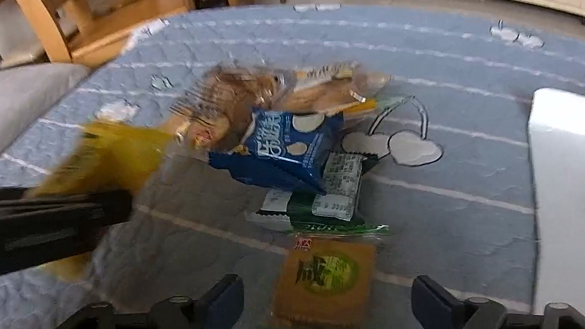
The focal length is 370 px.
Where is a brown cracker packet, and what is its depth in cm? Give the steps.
Position in the image: (324, 277)
Endpoints: (278, 278), (369, 289)
Span in the image = √((369 − 278)² + (289 − 278)²) = 92 px
Real span ≈ 4.0 cm
Depth = focal length × real span / span in the image = 370 × 4.0 / 92 = 16.1 cm
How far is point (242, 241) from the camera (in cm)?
18.3
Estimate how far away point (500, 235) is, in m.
0.172
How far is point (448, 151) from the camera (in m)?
0.221
